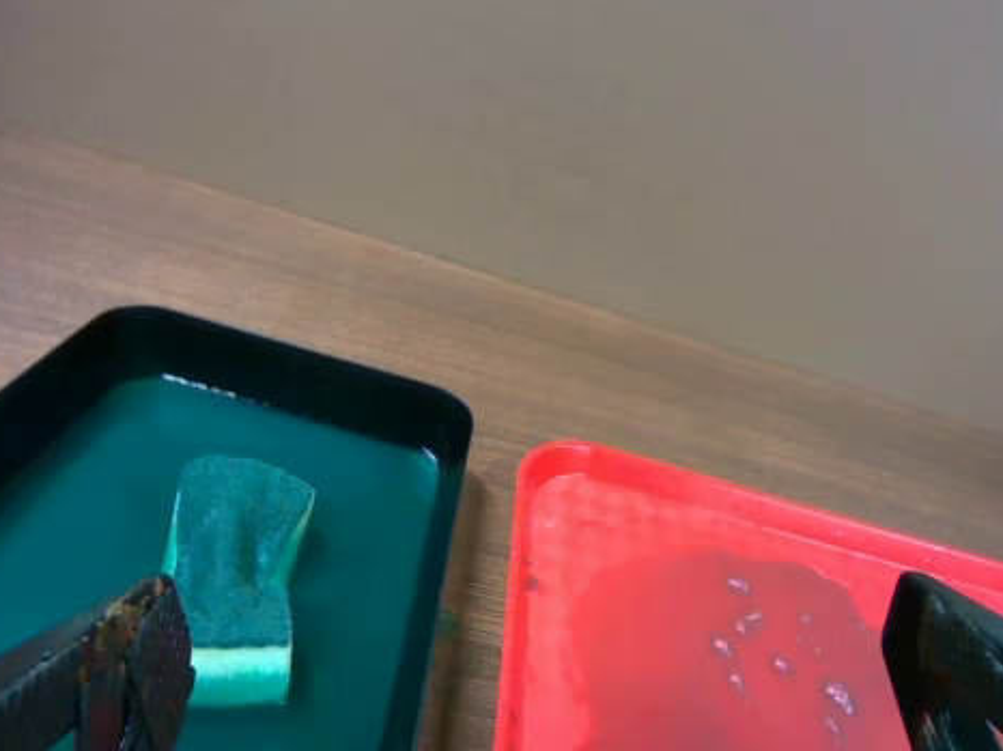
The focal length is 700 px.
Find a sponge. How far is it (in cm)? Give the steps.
Pixel: (244, 504)
Endpoints: (215, 705), (248, 460)
Size in pixels = √((248 − 215)² + (705 − 460)²) = 247 px
Real size ≈ 9.4 cm
Distance = focal length × real size / size in pixels = 700 × 9.4 / 247 = 26.6 cm
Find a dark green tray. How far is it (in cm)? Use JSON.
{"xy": [13, 526], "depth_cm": 26.6}
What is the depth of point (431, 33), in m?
0.520
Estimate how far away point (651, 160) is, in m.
0.567
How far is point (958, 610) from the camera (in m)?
0.080
